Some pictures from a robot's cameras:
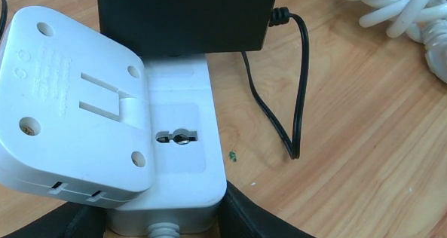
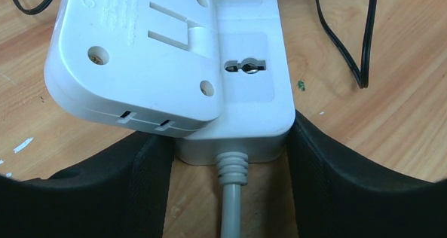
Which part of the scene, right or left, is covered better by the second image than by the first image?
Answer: left
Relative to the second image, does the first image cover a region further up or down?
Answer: up
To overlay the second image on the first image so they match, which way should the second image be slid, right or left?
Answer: left
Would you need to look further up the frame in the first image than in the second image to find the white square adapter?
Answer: no
